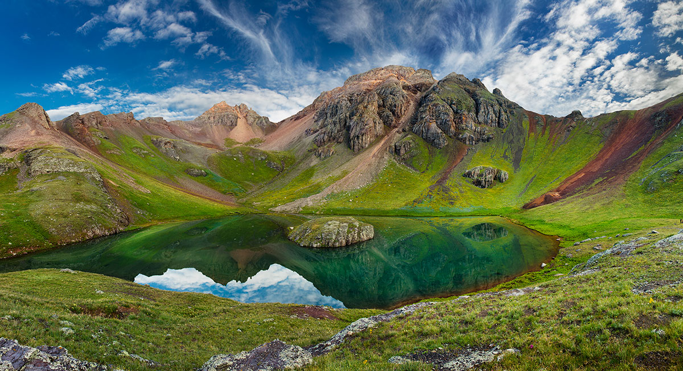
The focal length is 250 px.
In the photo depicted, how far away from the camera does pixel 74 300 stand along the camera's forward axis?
22453 mm

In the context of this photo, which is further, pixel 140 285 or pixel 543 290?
pixel 140 285

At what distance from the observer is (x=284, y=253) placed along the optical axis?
65062 millimetres

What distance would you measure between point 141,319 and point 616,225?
94.5 metres

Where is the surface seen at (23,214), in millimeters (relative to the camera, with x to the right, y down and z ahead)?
(-91176, 8311, 71688)

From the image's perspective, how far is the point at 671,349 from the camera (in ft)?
28.7

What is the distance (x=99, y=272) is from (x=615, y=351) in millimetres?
71698

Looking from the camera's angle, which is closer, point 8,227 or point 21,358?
point 21,358

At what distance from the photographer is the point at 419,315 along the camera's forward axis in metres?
22.2

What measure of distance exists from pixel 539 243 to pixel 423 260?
3242 centimetres

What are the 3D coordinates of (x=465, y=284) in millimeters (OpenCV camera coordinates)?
(21538, 17231, 43562)

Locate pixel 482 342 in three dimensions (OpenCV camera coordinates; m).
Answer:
(7.91, 8.82, 14.01)

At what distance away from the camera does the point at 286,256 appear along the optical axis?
206 ft

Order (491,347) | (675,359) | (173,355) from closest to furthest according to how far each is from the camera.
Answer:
(675,359) → (491,347) → (173,355)

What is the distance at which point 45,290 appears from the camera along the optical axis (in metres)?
26.2

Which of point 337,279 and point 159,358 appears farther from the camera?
point 337,279

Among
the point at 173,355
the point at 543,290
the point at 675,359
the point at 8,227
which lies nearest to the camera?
the point at 675,359

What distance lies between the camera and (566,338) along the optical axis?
11.7m

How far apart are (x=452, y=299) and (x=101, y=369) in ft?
122

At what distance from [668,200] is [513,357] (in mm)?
103462

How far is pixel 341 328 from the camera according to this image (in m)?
26.5

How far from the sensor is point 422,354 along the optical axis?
45.6 ft

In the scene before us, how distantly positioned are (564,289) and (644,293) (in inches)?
279
